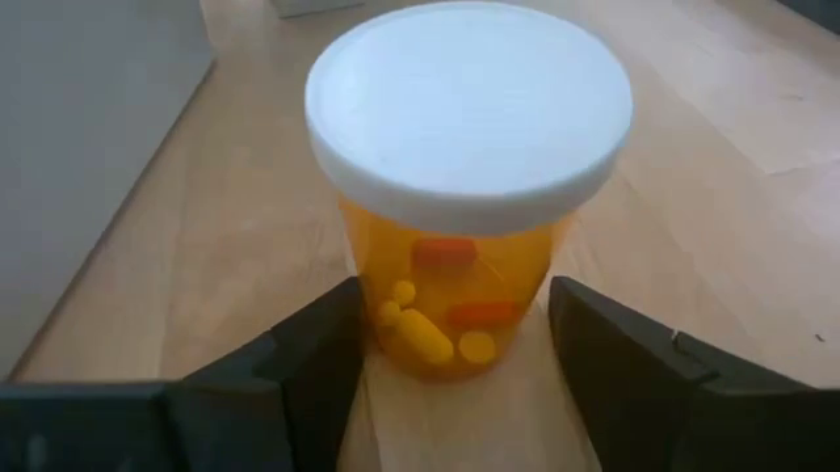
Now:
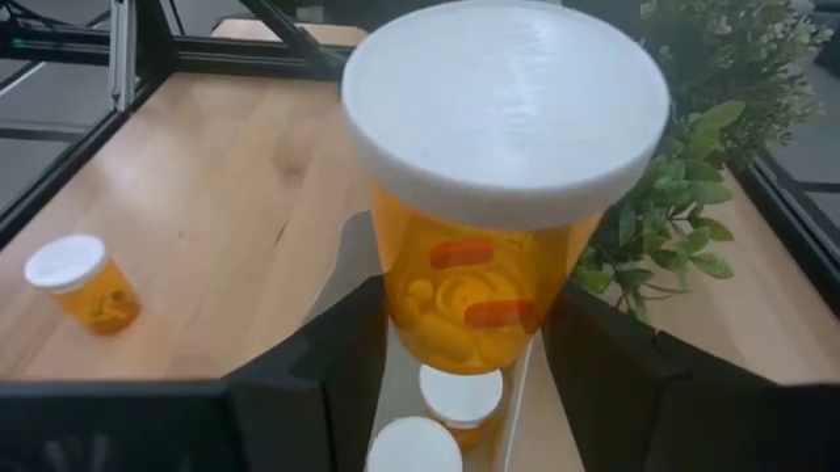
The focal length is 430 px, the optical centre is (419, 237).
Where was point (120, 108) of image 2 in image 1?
out of view
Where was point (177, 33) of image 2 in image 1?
out of view
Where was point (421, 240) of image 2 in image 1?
moved
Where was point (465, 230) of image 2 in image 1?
moved
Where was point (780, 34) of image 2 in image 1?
out of view
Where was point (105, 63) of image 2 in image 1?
out of view
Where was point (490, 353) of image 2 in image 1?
moved
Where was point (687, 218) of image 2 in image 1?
out of view
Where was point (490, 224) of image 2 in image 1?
moved
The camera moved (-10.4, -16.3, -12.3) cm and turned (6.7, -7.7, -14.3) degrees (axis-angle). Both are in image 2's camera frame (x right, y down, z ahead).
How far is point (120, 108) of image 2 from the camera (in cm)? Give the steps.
Same point in image 1: out of view, so can't triangulate
Depth: about 53.1 cm
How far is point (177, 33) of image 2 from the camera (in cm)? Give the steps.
Same point in image 1: out of view, so can't triangulate
Depth: about 60.7 cm
